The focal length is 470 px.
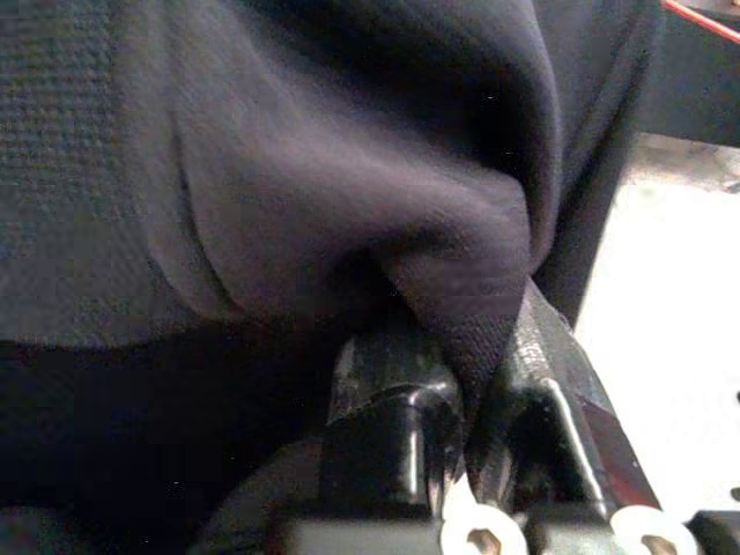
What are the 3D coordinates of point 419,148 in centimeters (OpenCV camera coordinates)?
(0.6, -1.6, 6.3)

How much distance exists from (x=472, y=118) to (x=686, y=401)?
1096 millimetres

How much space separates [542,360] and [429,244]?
2.1 cm

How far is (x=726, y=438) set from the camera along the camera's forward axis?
897 millimetres

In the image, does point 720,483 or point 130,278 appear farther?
point 720,483

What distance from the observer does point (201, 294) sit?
0.064 meters

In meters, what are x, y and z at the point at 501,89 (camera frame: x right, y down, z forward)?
(0.017, -0.023, 0.061)

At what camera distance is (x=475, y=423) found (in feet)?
0.209

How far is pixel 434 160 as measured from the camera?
6.3 cm

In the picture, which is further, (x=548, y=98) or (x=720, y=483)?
(x=720, y=483)

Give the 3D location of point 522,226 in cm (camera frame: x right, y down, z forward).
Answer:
(1.9, -0.5, 6.0)

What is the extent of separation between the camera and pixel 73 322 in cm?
6.8

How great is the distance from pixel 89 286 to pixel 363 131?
0.044 metres

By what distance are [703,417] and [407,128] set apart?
3.661ft

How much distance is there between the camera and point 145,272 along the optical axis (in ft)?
0.205

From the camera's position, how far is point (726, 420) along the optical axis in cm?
91.5

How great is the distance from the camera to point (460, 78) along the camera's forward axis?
61 mm

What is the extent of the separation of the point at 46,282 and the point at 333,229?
44 mm

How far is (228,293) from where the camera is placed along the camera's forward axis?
64 mm

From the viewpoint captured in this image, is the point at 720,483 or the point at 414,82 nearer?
the point at 414,82
